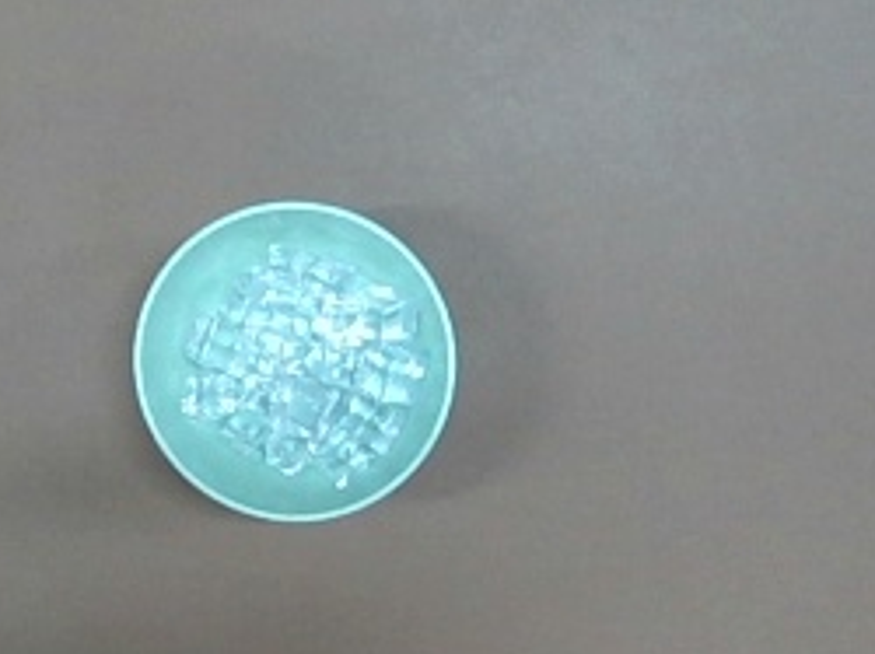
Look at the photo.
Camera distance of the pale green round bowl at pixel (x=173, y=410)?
Roughly 58.6 centimeters

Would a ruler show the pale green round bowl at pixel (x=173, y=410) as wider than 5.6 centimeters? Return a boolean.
True

